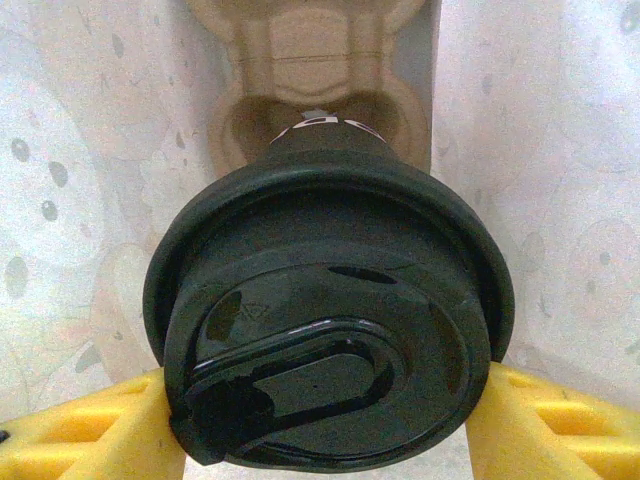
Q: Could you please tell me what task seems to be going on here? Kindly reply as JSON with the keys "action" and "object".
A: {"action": "gripping", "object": "lidded cup"}
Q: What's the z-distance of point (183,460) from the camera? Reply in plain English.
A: It's roughly 89 mm from the lens.
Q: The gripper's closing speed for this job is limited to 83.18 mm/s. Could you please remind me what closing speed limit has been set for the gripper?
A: 83.18 mm/s
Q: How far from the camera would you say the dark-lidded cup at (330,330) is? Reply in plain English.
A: About 74 mm from the camera.
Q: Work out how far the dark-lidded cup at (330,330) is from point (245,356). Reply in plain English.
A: roughly 18 mm
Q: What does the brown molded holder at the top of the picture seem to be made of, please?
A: Molded cardboard pulp
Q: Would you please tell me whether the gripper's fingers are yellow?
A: Yes, they are.
